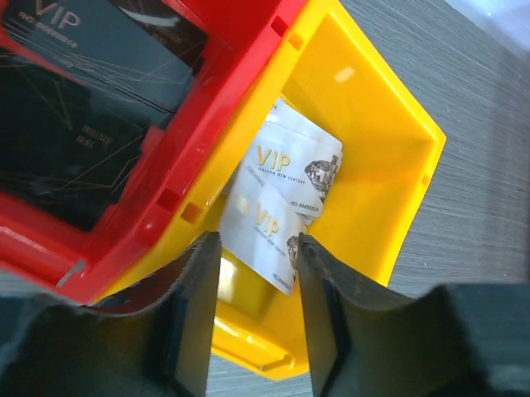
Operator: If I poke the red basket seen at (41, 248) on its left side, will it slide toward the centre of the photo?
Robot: yes
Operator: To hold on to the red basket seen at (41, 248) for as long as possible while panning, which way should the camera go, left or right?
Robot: left
